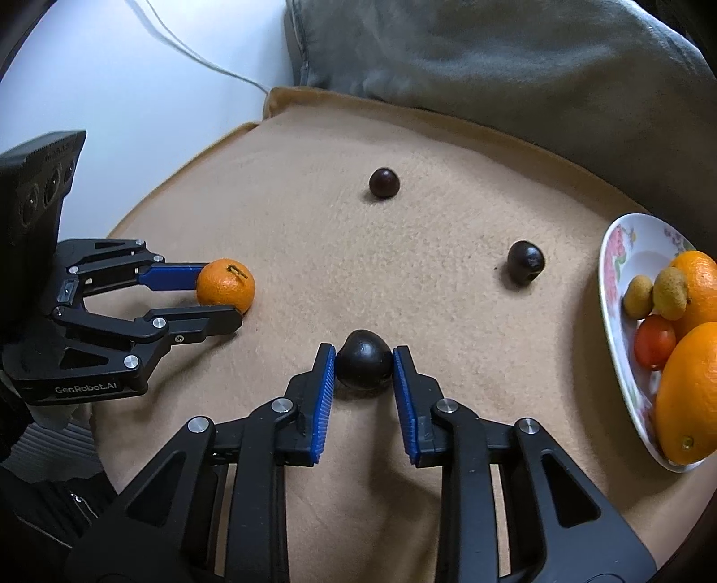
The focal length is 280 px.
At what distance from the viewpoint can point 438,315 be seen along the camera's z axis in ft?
0.47

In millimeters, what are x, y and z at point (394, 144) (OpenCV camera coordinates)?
(33, -133, 240)

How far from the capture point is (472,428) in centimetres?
6.5

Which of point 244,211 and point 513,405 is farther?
point 244,211

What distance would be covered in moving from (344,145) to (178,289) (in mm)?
203

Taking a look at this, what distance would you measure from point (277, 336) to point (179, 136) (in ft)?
1.06

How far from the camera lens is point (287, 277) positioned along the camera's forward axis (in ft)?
0.57

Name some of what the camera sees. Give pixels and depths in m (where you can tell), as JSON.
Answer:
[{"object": "dark fruit", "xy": [364, 364], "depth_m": 0.112}, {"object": "plate", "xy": [615, 287]}]

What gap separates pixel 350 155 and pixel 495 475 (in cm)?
26.6

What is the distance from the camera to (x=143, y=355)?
0.09 meters

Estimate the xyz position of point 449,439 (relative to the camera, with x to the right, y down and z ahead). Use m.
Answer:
(0.026, 0.044, 0.067)

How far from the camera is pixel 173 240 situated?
0.22 m

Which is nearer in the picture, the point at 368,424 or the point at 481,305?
the point at 368,424

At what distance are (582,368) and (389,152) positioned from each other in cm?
22.9

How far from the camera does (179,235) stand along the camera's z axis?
22.3cm

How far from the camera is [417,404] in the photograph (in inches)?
3.10

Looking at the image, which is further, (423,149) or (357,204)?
(423,149)

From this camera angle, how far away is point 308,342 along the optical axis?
5.72 inches
